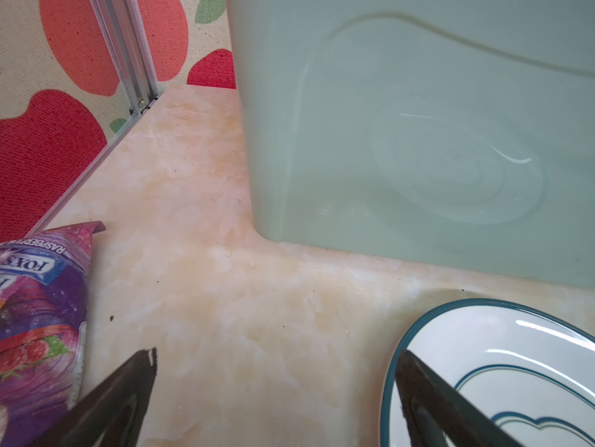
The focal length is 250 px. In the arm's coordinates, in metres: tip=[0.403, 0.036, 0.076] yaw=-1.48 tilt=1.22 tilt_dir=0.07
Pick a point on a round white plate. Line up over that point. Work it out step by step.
Round white plate: pixel (552, 385)
Going straight down, the gripper lands at: (269, 397)
Offset right in the image ≈ 0.170 m
Offset up in the image ≈ 0.005 m
Image right, in the arm's axes = (cos(yaw), sin(yaw)) = (cos(-1.48), sin(-1.48)) = (0.091, -0.996)
Image up, in the arm's axes = (-sin(yaw), cos(yaw)) = (0.996, 0.091)
Move = offset right * image right + offset up * image up = 0.170 * (0.091, -0.996) + 0.005 * (0.996, 0.091) = (0.020, -0.169) m
Target = tip + move = (0.403, 0.036) + (0.020, -0.169) = (0.423, -0.133) m
Distance to move = sqrt(0.020^2 + (-0.169)^2) = 0.170 m
Lined up before the move (within 0.02 m)? 0.170 >= 0.02, so no
